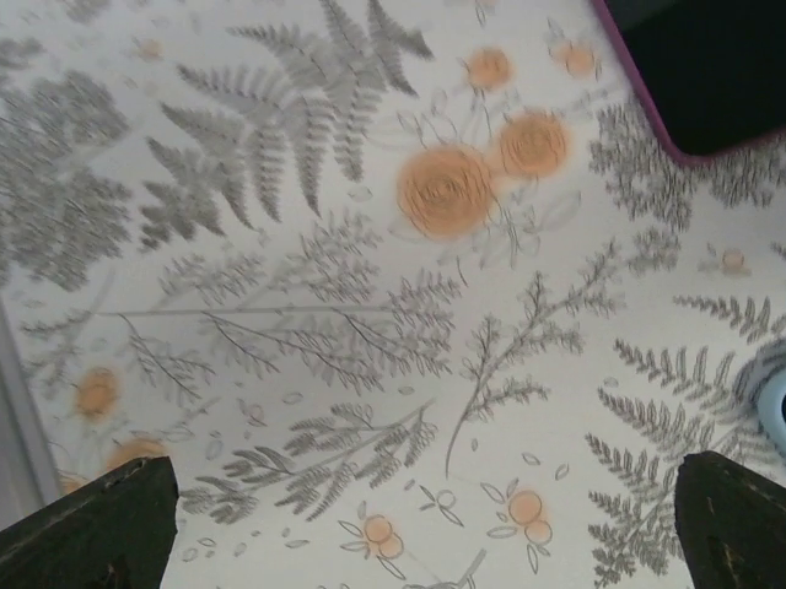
From the jaws, the pink case at x=692, y=160 is off to the right as seen in the photo.
The vertical direction in the image that takes the gripper toward the pink case at x=692, y=160 is up.
